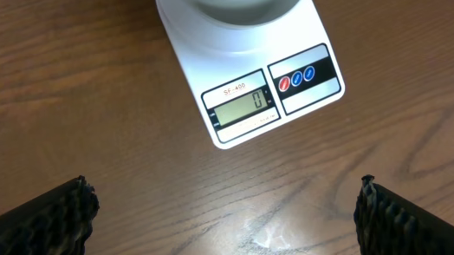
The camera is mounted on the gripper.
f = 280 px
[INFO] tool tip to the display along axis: 18.3cm
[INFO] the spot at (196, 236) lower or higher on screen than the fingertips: lower
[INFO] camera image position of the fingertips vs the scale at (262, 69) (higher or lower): lower
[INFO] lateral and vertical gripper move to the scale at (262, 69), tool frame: 3.4cm to the right, then 2.7cm down
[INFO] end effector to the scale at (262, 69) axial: 19.8cm
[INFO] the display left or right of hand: right
